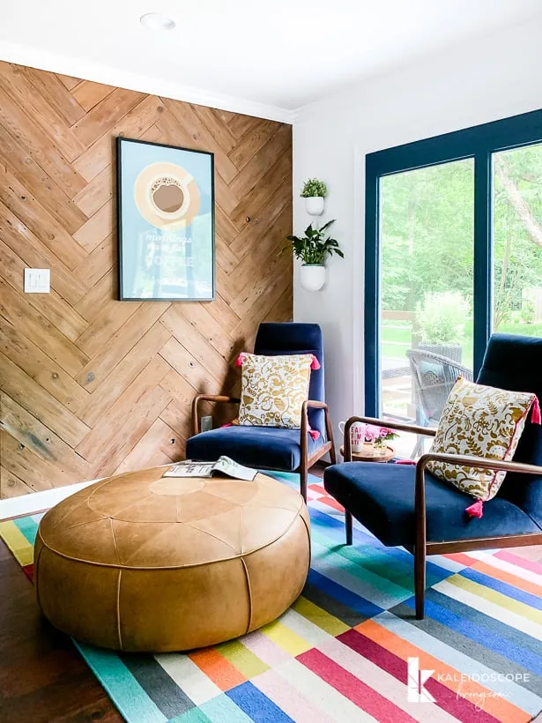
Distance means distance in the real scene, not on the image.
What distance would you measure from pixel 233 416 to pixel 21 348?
148cm

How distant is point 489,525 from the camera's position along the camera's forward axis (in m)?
2.19

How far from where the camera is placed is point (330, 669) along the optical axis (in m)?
1.87

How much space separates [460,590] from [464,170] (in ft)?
7.02

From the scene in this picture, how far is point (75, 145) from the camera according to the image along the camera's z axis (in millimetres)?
3311

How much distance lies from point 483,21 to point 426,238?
1100 millimetres

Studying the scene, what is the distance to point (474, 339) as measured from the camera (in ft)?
10.5

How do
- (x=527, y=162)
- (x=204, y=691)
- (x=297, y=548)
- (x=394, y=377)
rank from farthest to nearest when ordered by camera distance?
(x=394, y=377), (x=527, y=162), (x=297, y=548), (x=204, y=691)

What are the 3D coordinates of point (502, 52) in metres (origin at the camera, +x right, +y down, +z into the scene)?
(1.16, -1.54, 2.97)

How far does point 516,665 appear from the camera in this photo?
6.19 feet

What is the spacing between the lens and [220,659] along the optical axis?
1.92 metres

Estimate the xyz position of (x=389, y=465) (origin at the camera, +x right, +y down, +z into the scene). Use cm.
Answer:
(54, 47, 269)

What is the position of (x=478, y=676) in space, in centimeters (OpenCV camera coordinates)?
(64, 97, 184)

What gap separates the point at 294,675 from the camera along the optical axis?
184cm

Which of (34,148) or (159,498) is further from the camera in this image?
(34,148)

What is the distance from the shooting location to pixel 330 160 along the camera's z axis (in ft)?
13.1

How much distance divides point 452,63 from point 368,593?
8.96ft

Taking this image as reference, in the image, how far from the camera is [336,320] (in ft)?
13.3

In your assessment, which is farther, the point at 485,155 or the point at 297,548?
the point at 485,155

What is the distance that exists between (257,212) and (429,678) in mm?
3126

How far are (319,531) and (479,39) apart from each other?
2.64 m

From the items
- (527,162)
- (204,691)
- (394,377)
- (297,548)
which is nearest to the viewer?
(204,691)

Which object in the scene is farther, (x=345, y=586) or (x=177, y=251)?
(x=177, y=251)
